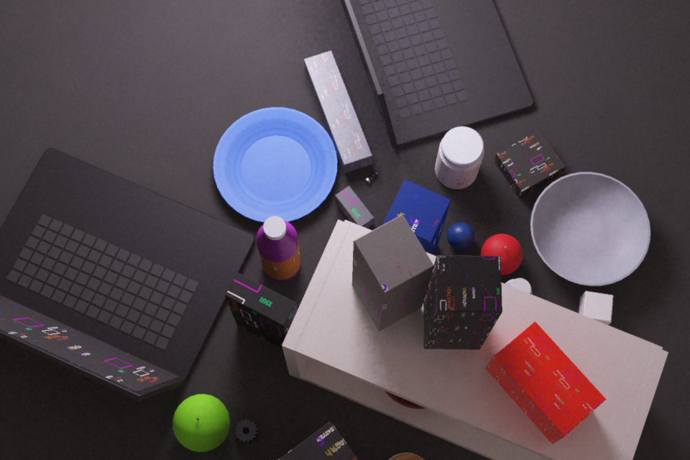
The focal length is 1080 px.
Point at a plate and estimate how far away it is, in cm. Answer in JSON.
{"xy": [275, 164], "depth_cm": 166.4}
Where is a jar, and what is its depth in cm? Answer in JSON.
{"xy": [459, 157], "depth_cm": 156.4}
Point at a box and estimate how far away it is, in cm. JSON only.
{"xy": [260, 310], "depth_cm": 141.4}
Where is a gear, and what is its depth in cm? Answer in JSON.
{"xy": [249, 434], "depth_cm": 152.8}
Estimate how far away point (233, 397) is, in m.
1.558
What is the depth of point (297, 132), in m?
1.676
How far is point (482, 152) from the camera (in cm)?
156.9
